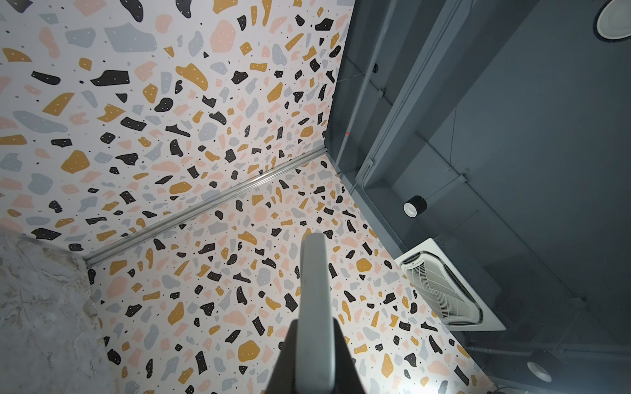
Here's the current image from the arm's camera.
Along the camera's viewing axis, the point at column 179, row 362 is 65.5cm out.
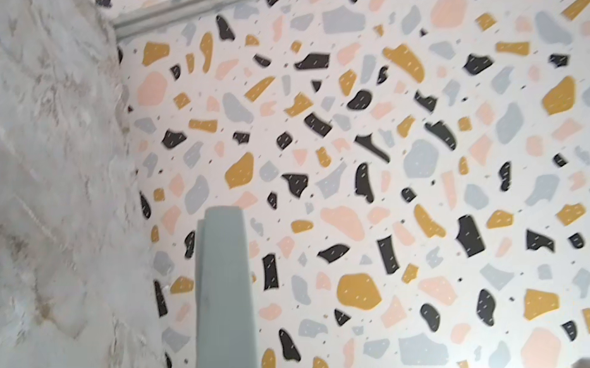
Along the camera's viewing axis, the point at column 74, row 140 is 44.5cm out.
